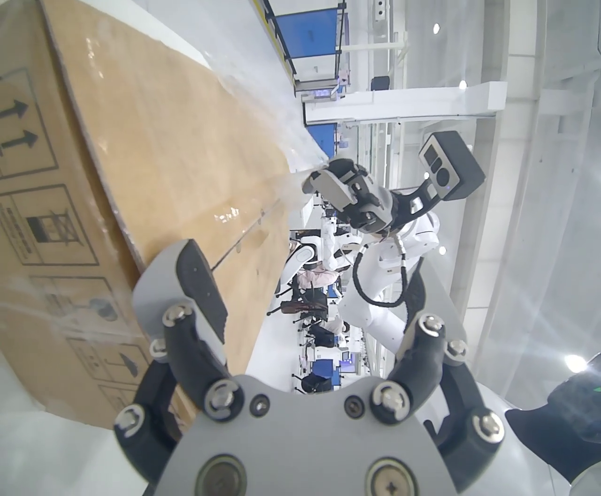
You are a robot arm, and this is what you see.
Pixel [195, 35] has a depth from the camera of 5 feet.
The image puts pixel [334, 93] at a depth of 17 feet.
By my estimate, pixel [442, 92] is 15 feet from the camera.
